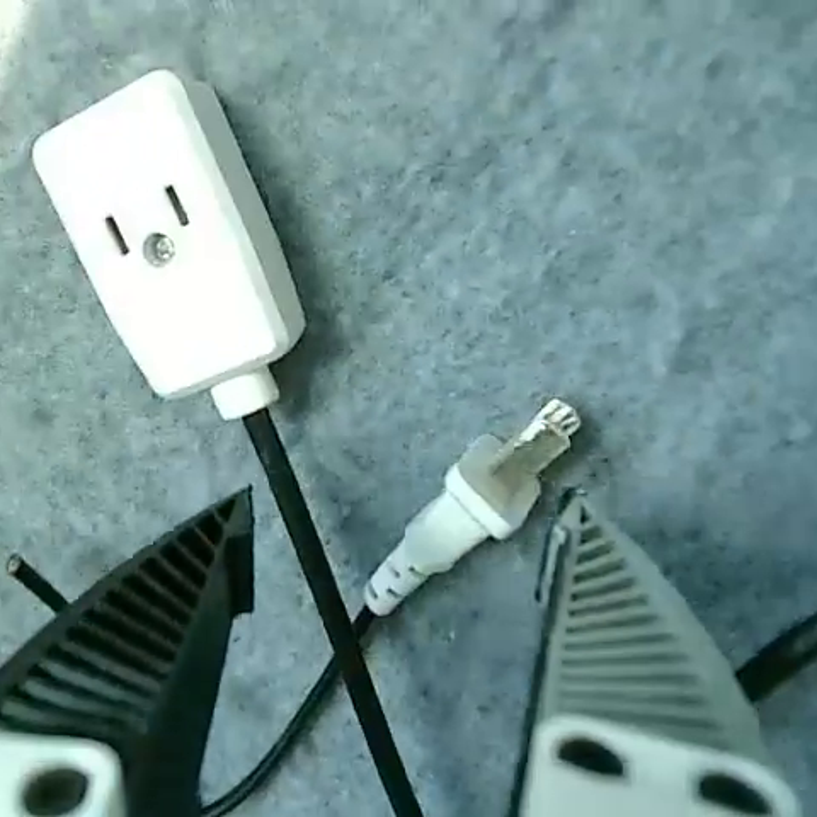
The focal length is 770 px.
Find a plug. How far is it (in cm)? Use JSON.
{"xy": [147, 177], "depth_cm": 12.5}
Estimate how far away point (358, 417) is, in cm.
15.1
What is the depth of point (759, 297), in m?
0.128
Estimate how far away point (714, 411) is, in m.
0.135
